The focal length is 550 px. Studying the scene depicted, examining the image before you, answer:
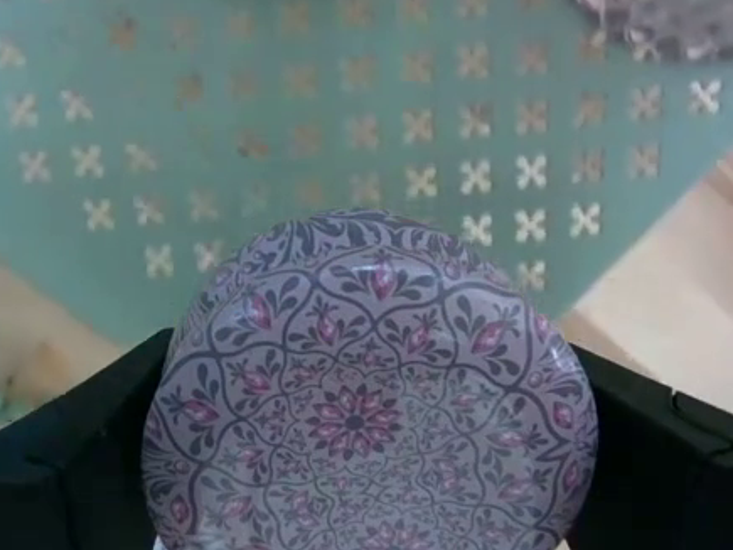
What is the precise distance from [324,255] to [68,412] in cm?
3.9

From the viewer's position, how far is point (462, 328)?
0.069 metres

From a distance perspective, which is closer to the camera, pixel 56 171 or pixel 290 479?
pixel 290 479

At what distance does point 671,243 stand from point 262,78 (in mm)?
233

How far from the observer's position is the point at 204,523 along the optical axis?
2.88 inches

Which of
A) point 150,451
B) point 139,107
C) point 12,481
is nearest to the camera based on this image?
point 12,481

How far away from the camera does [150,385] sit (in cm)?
7.9

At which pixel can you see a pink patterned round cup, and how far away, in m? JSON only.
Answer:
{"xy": [373, 393], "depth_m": 0.070}

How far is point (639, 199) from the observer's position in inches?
4.62

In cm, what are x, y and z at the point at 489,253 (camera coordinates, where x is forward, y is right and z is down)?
(11.8, 2.5, -0.4)

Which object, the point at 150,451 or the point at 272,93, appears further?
the point at 272,93

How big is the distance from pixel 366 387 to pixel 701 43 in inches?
3.71

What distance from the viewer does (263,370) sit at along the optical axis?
0.223 feet

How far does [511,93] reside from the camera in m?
0.109

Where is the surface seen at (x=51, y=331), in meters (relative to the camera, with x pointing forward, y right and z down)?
(0.254, -0.155, 0.028)

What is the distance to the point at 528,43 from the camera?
10.6cm

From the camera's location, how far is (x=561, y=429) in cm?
7.4

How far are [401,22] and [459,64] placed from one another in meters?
0.014
